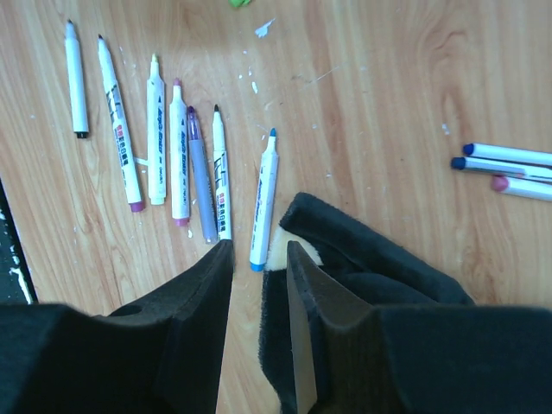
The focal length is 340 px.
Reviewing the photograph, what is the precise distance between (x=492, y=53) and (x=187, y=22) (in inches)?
9.17

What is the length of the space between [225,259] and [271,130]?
15.3cm

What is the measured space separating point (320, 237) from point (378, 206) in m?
0.056

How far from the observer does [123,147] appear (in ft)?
0.824

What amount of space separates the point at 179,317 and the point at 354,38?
0.250 metres

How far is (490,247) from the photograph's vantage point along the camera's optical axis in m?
0.276

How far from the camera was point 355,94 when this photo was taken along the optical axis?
25.8cm

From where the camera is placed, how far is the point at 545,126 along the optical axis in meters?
0.263

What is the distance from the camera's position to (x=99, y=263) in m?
0.273

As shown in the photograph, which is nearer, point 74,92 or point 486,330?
point 486,330

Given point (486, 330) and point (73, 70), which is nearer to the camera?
point (486, 330)

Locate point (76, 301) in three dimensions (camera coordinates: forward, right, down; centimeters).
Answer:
(27.7, -16.6, 7.8)

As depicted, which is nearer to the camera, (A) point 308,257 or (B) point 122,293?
(A) point 308,257

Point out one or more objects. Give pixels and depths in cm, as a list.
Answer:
- uncapped blue marker (263, 199): 25.9 cm

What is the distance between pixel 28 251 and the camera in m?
0.270

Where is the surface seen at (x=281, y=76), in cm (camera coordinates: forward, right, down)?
(25.5, 0.4, -9.9)

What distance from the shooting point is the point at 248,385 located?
0.951ft

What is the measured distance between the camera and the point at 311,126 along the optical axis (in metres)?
0.260
